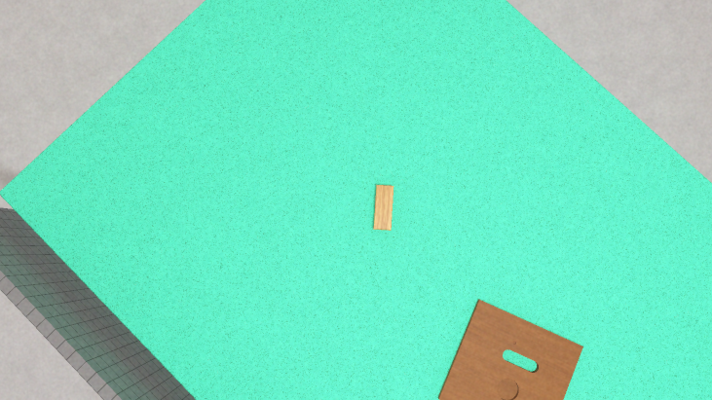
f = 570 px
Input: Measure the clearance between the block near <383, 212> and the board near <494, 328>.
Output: around 19.9 cm
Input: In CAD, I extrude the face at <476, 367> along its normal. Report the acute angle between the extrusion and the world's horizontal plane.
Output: around 90 degrees
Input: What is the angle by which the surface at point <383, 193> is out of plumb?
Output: around 90 degrees
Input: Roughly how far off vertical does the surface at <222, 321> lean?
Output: around 90 degrees
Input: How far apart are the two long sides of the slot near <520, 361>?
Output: around 2.0 cm
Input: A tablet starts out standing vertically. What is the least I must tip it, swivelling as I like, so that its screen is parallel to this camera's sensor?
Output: around 85 degrees
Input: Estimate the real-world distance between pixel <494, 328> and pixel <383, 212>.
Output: around 28.3 cm
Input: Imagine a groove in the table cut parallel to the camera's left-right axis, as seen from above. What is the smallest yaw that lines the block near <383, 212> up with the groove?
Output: around 86 degrees
